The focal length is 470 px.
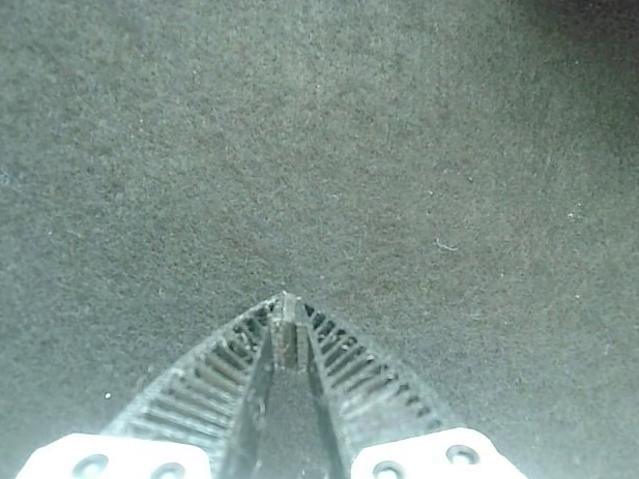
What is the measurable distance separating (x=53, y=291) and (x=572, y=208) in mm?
166

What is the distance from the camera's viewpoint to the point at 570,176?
6.15 inches

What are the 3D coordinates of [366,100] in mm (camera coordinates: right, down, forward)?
(15, -46, 156)

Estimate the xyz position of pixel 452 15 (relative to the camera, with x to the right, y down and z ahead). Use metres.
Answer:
(0.045, -0.076, 0.161)

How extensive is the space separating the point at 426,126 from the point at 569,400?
0.097 metres

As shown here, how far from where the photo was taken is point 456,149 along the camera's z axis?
155 millimetres

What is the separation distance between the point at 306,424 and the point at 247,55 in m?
0.119

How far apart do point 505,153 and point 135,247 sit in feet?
0.404

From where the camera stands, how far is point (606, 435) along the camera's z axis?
0.484 feet

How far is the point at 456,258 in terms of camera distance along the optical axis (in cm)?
15.1

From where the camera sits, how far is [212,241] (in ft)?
0.485

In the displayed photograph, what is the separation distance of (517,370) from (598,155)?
0.248 feet

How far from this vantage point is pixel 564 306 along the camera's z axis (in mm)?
151

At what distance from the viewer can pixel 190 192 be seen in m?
0.149

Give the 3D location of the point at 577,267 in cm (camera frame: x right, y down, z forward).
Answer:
(8.2, 0.9, 15.3)

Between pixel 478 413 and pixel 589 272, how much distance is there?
0.188 feet

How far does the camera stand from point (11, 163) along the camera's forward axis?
0.147 m

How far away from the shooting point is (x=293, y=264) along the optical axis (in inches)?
5.84
